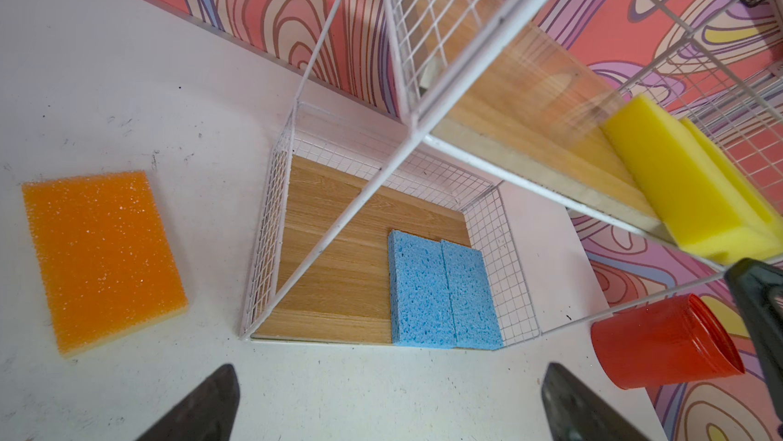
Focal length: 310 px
<question>Camera-frame coordinates of the red cup (x forward, y right, z up), in cm?</question>
<answer>[46.3, 40.6, -19.1]</answer>
